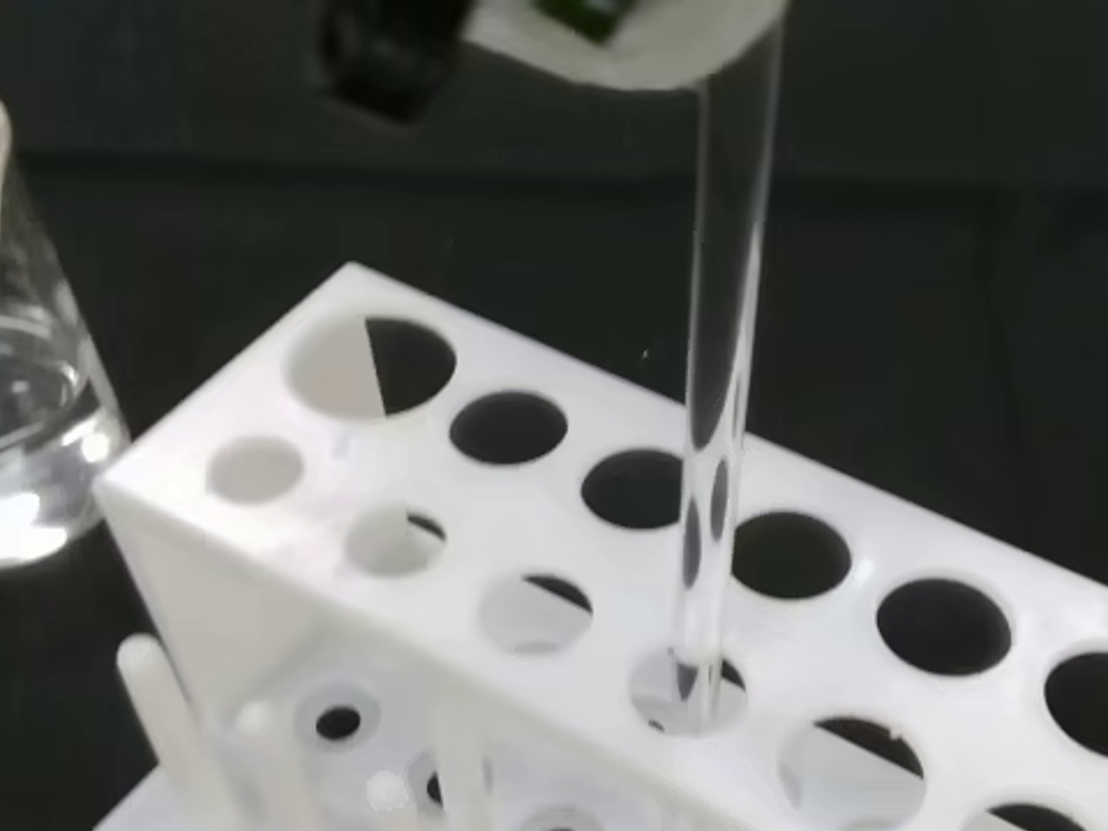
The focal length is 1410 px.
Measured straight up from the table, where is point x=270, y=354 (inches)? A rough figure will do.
3 inches
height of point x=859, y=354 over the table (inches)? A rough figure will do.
0 inches
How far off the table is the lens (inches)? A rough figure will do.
11 inches
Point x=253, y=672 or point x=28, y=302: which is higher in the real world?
point x=28, y=302
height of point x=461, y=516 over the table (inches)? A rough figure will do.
3 inches
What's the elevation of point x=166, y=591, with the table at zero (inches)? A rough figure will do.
2 inches
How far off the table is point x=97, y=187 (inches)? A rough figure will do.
0 inches
